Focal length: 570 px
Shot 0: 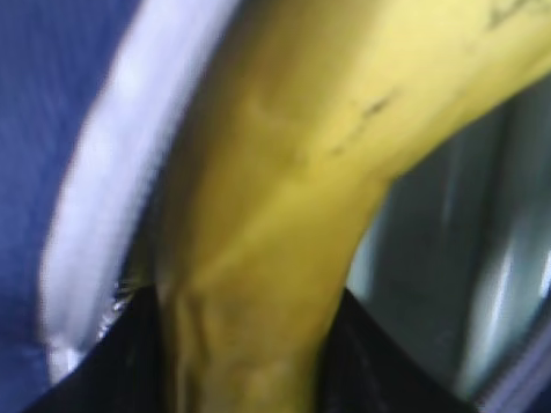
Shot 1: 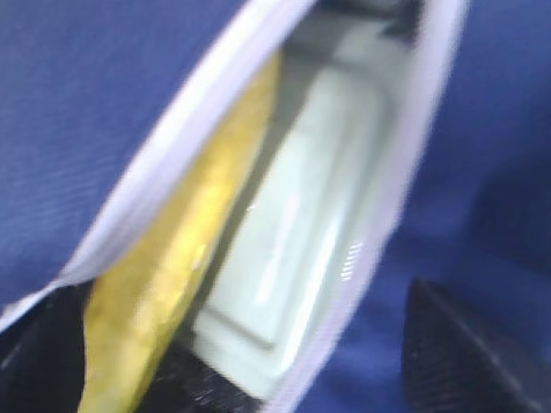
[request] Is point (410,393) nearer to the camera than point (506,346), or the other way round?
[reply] point (506,346)
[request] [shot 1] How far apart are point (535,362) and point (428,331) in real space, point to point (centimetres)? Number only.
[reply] 2.1
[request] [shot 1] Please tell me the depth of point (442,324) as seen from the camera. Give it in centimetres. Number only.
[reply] 10.2
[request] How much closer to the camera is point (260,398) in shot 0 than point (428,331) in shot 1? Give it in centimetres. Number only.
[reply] 2.1
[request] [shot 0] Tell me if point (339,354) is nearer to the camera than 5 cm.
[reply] No.
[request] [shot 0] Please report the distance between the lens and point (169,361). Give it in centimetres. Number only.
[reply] 8.9
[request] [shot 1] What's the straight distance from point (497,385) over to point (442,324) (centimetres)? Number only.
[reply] 1.9
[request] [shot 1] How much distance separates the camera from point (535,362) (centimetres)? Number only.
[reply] 9.0
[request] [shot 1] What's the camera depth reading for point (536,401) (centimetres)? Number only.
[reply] 7.8
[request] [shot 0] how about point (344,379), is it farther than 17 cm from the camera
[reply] No.
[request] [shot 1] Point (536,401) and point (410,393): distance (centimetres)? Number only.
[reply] 3.9
